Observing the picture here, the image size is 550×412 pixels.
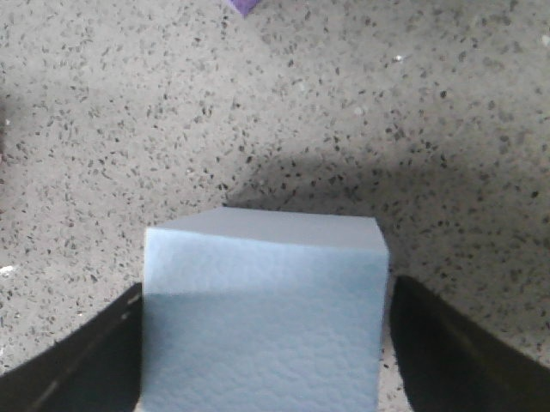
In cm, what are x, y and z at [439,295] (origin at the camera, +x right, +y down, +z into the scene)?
(6.0, 3.6, 15.4)

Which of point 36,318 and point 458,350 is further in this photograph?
point 36,318

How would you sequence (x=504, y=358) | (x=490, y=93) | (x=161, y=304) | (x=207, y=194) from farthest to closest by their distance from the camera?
(x=207, y=194) → (x=490, y=93) → (x=161, y=304) → (x=504, y=358)

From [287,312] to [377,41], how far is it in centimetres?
10.4

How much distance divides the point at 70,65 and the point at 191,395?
139 mm

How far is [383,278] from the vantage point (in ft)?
0.301

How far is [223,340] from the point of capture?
9.8 cm

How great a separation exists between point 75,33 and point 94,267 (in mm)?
96

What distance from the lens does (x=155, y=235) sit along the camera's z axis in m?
0.100

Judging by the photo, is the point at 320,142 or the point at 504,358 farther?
the point at 320,142

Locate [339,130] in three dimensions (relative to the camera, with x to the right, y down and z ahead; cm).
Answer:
(2.5, -2.4, 15.6)

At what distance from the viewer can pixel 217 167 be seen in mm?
165

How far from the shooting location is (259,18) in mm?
158

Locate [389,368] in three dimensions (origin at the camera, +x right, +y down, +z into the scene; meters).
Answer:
(0.044, 0.064, 0.159)

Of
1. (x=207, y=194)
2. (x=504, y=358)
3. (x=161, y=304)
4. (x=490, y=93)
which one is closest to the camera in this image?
(x=504, y=358)

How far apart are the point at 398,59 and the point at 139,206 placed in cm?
11.4

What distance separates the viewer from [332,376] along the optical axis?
0.309ft

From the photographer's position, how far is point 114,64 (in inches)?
6.68

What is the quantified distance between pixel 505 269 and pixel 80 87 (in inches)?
6.90

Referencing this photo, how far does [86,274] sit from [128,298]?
0.289ft

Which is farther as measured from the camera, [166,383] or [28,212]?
[28,212]

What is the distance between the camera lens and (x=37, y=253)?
0.182 m

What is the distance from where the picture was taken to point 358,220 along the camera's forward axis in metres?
0.146
